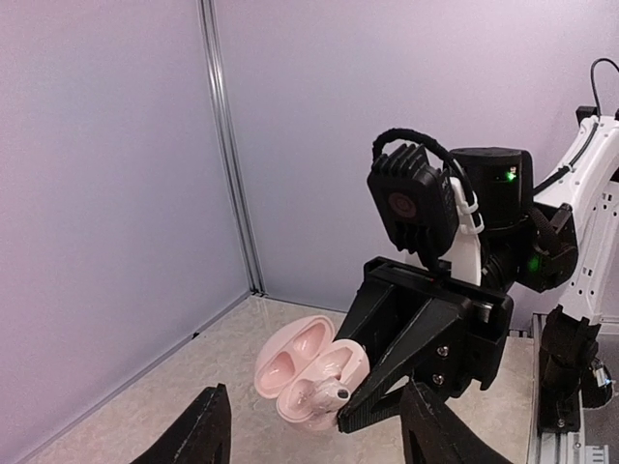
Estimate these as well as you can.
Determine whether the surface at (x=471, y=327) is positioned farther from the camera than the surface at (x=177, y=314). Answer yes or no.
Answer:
No
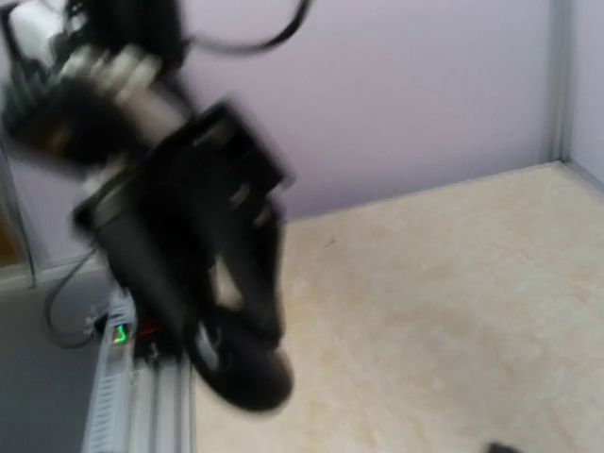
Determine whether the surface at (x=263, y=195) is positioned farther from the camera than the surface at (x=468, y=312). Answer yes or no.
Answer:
No
